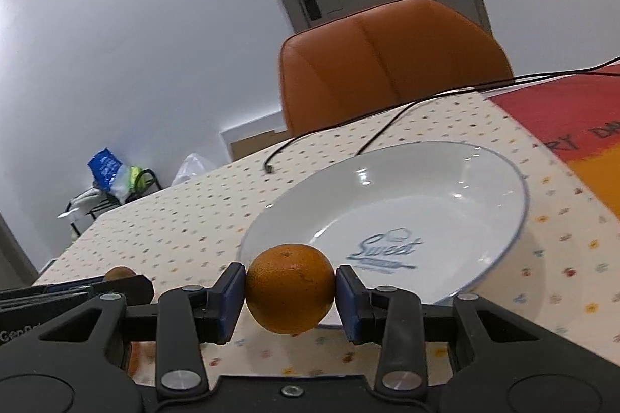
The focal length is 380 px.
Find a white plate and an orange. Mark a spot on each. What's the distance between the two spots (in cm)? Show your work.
White plate: at (457, 171), depth ≈ 28.1 cm
Orange: at (289, 287), depth ≈ 12.2 cm
Difference in the image plane ≈ 13.9 cm
Depth difference = 28.1 - 12.2 = 15.9 cm
Straight-line distance = √(difference in the image plane² + depth difference²) = √(13.9² + 15.9²) = 21.1 cm
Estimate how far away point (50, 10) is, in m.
1.665
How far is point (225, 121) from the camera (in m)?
1.852
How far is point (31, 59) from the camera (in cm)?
180.2
